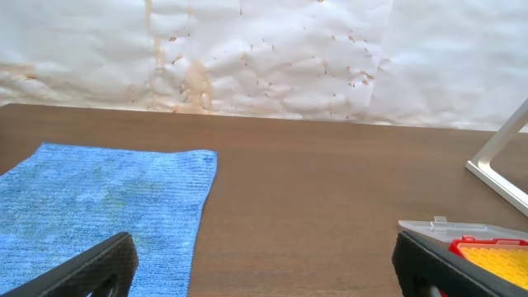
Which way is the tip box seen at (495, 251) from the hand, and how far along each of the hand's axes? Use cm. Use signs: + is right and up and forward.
21.6, -12.3, 12.4
